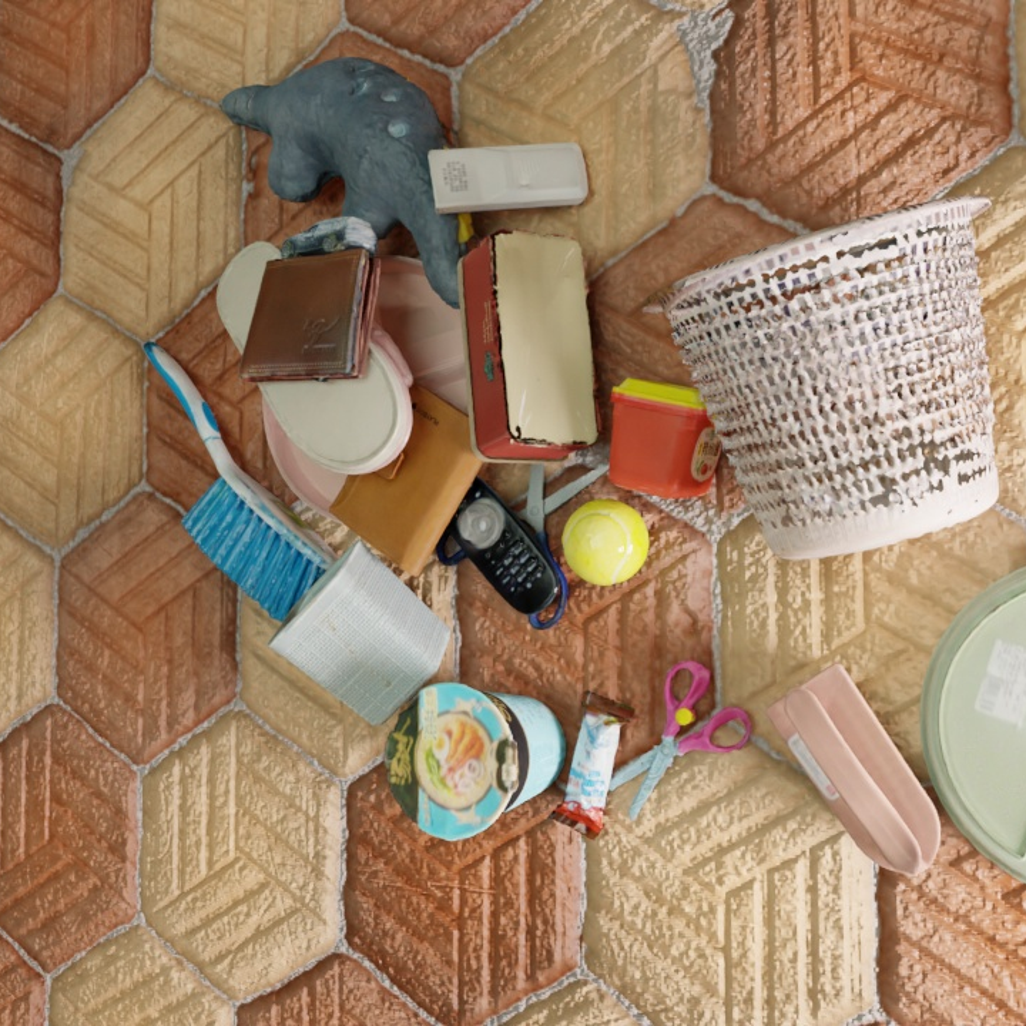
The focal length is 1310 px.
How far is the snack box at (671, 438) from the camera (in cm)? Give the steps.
Opposite edges: (665, 383), (665, 498)
True size ~ 8.4 cm
Size in the image = 498 - 383 = 115 px
Depth = focal length * true size / size in the image = 1310 * 8.4 / 115 = 95.7 cm
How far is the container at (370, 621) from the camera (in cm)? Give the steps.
Opposite edges: (309, 588), (417, 689)
True size ~ 11.8 cm
Size in the image = sqrt((417 - 309)**2 + (689 - 588)**2) = 148 px
Depth = focal length * true size / size in the image = 1310 * 11.8 / 148 = 104.4 cm
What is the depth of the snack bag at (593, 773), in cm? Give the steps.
Opposite edges: (612, 698), (575, 828)
True size ~ 10.3 cm
Size in the image = sqrt((612 - 575)**2 + (828 - 698)**2) = 135 px
Depth = focal length * true size / size in the image = 1310 * 10.3 / 135 = 99.9 cm
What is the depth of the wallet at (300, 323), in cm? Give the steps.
Opposite edges: (250, 318), (373, 318)
True size ~ 9.7 cm
Size in the image = 373 - 250 = 123 px
Depth = focal length * true size / size in the image = 1310 * 9.7 / 123 = 103.3 cm
